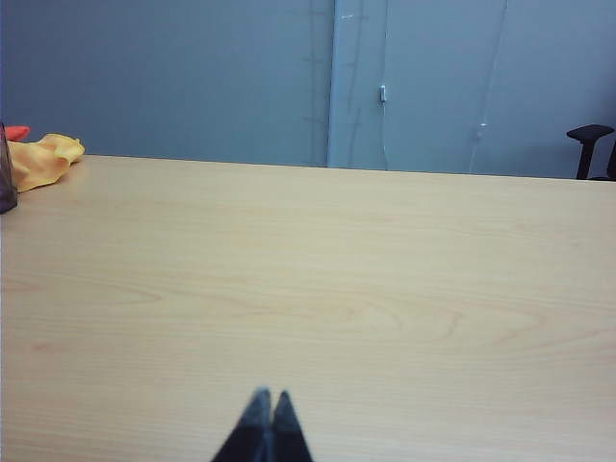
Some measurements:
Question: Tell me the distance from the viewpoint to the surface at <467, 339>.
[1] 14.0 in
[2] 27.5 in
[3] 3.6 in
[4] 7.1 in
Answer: [1] 14.0 in

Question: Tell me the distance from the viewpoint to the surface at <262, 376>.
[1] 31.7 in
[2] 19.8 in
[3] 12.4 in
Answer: [3] 12.4 in

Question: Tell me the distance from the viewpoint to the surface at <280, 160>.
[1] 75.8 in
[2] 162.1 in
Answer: [1] 75.8 in

